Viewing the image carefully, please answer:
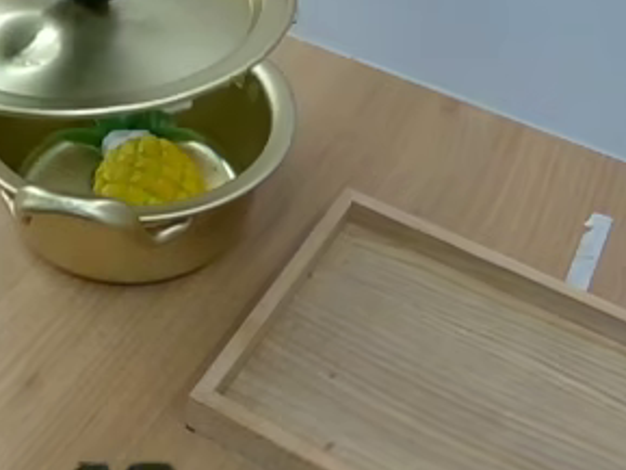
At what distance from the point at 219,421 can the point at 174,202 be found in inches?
3.84

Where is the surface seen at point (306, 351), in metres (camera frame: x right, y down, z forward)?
(-0.004, 0.056, 0.397)

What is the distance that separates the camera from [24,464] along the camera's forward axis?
1.124 ft

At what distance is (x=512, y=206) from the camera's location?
0.50 m

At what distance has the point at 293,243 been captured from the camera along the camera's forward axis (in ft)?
1.50

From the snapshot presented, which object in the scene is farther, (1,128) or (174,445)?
(1,128)

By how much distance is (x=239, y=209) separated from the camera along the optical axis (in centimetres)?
41.3

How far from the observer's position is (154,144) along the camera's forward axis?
1.342 feet

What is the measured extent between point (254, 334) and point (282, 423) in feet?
0.14

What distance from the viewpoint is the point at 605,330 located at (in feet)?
1.41

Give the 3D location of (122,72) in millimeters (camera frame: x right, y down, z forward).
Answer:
(-74, -63, 322)

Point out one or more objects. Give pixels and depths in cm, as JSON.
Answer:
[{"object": "yellow pineapple", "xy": [146, 172], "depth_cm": 39.5}, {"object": "gold pot", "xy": [148, 228], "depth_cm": 36.5}, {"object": "gold lid", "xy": [170, 14], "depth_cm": 35.2}, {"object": "shallow wooden tray", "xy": [538, 440], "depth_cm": 38.2}]

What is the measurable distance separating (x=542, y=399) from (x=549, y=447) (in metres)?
0.03

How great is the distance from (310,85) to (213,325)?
213 millimetres

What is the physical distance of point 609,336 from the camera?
0.43 metres

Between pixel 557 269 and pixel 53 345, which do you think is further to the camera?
pixel 557 269

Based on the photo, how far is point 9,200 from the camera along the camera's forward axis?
371 mm

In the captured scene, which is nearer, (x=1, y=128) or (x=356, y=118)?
(x=1, y=128)
